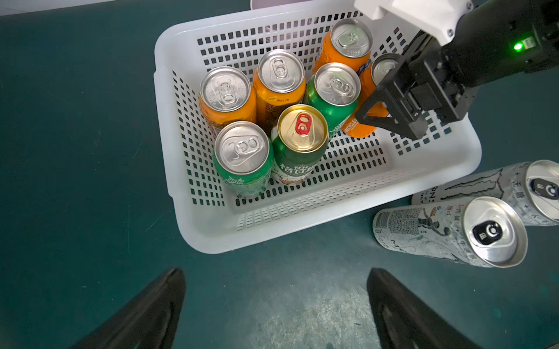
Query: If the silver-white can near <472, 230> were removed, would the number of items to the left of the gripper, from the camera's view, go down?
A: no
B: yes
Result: A
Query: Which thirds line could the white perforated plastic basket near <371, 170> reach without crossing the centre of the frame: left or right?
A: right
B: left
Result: A
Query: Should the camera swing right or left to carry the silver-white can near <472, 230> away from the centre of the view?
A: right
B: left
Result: B
